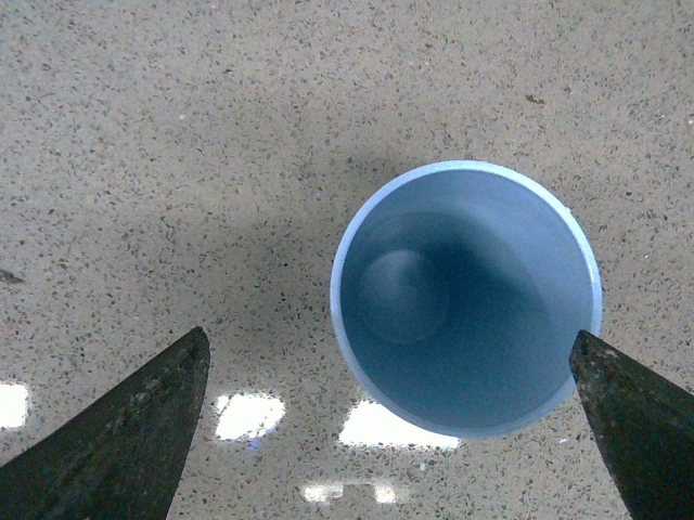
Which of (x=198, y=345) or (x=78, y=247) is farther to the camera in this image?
(x=78, y=247)

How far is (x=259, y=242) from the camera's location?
0.221 m

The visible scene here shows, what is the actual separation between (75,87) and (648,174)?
312mm

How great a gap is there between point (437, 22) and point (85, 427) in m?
0.253

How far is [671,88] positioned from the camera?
0.800 ft

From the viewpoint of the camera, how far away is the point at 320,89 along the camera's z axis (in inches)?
9.10

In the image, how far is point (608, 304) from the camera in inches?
8.97

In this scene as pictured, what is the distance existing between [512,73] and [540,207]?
0.483ft

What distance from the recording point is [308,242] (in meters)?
0.222

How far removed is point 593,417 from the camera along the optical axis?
0.092m

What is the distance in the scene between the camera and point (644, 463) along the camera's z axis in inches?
3.10

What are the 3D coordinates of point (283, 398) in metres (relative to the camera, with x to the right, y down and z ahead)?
(-0.031, 0.065, 0.214)

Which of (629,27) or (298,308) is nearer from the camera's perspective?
(298,308)

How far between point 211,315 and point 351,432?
91 mm

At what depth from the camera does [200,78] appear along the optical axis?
0.746 feet

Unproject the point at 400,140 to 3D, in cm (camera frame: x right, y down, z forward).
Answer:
(2.9, -6.8, 23.1)

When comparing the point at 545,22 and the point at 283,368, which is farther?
the point at 545,22
